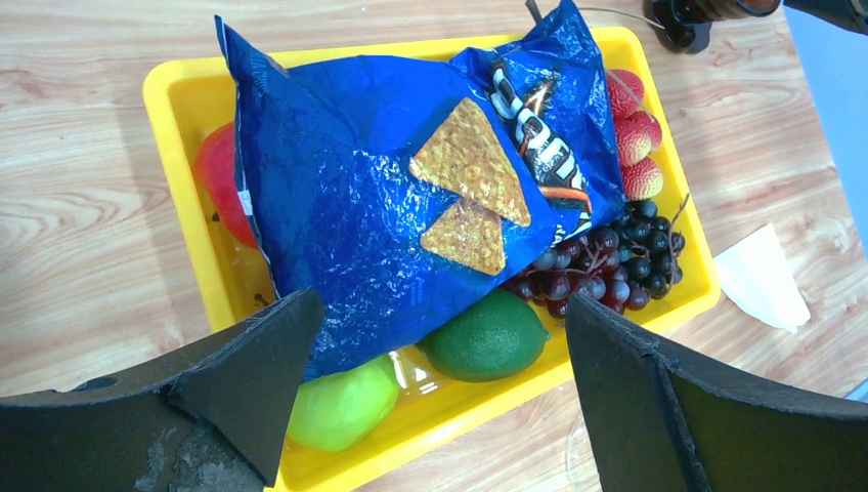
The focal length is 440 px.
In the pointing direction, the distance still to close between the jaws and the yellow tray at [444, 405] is 2 centimeters.
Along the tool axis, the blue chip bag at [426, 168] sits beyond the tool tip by 8 centimeters.
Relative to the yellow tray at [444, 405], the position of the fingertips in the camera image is higher.
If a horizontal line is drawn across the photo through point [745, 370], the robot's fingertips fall above it.
